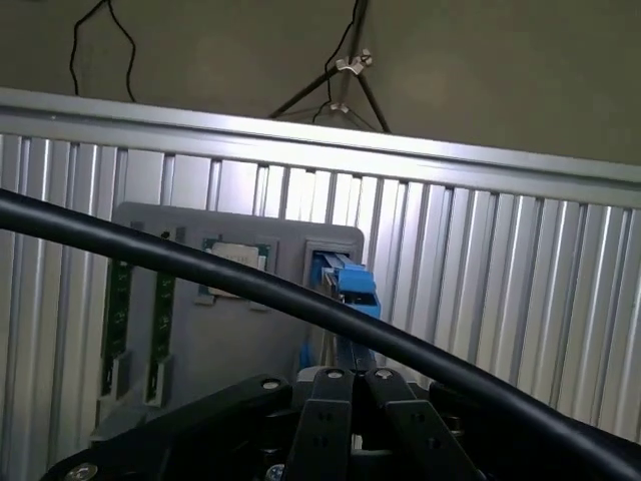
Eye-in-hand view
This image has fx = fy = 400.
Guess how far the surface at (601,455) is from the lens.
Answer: I'd say 8 cm.
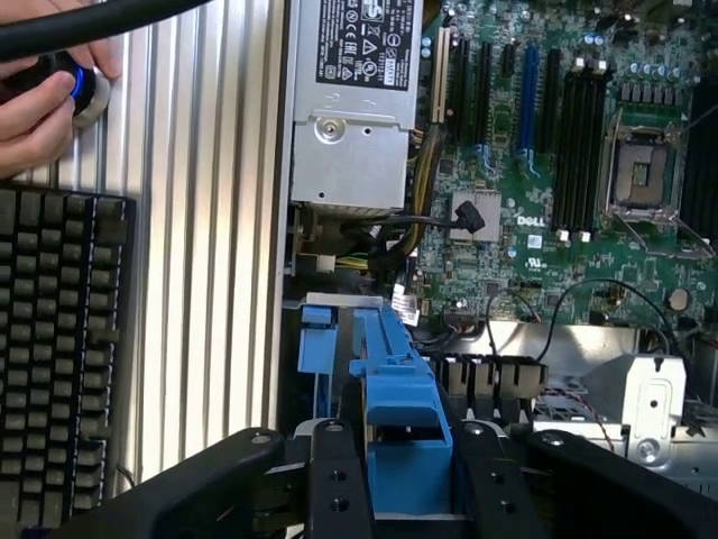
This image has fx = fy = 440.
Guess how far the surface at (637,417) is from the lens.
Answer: I'd say 34 cm.
